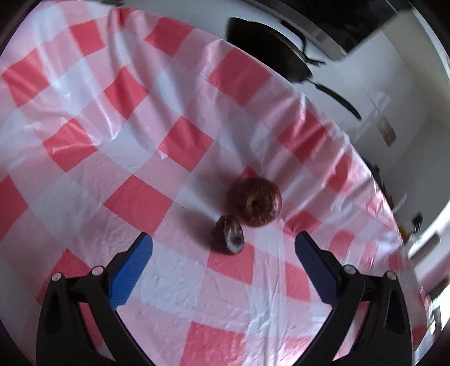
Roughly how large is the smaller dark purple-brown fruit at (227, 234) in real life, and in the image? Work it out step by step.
True span ≈ 3.7 cm
Endpoints: (225, 215), (230, 252)
Span in the image = √((230 − 225)² + (252 − 215)²) = 37 px
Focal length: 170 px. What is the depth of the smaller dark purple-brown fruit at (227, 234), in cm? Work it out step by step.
Distance = focal length × true span / span in the image = 170 × 3.7 / 37 = 17.0 cm
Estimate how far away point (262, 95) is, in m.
0.176
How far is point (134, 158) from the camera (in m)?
0.187
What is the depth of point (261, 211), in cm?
19.4
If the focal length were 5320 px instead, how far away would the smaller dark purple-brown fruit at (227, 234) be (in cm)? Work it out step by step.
Distance = focal length × true span / span in the image = 5320 × 3.7 / 37 = 532.0 cm
